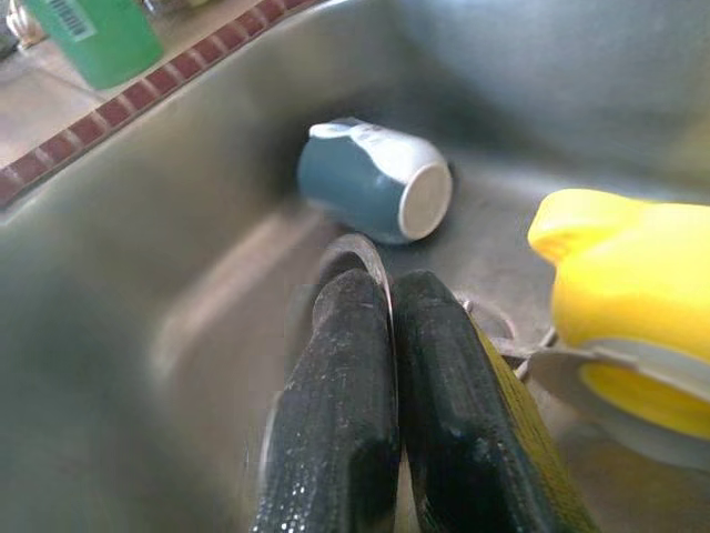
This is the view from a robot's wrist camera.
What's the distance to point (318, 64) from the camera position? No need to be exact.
About 0.33 m.
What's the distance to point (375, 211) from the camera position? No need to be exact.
About 0.30 m.
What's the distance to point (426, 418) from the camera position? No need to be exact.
About 0.06 m.
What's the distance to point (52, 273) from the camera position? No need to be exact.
About 0.27 m.
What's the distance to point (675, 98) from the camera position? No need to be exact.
About 0.21 m.
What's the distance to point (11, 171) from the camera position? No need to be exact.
About 0.26 m.
